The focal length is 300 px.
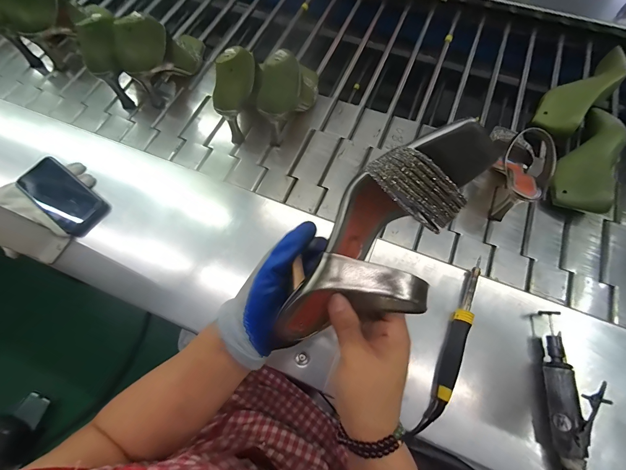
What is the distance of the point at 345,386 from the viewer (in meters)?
0.238

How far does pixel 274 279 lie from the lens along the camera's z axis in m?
0.271

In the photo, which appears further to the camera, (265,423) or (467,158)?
(265,423)

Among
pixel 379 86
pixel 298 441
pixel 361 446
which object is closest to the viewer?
pixel 361 446

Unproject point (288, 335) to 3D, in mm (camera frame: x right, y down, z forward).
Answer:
(-22, 89, 263)

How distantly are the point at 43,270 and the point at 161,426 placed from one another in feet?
5.253

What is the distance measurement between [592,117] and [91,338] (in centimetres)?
192.0

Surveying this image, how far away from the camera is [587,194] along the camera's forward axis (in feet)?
1.662

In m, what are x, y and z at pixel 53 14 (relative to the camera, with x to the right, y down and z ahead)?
(-0.588, -0.499, 0.669)

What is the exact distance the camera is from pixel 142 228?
1.653 ft

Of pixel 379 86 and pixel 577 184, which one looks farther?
pixel 379 86

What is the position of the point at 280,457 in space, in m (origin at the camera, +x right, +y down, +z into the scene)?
(-0.047, 0.324, 0.430)

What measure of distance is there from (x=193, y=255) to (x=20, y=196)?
0.337m

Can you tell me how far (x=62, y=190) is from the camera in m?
0.547

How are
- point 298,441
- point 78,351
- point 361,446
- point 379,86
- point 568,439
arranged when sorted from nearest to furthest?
point 361,446, point 568,439, point 298,441, point 379,86, point 78,351

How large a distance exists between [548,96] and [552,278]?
15.89 inches

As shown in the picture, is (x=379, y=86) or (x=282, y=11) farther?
(x=379, y=86)

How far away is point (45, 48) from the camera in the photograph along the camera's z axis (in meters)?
0.682

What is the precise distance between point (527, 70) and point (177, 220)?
2.819ft

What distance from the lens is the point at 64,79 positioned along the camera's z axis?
28.59 inches

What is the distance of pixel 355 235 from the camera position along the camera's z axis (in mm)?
254

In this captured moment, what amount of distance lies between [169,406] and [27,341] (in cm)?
154.4

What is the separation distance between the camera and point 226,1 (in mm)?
827
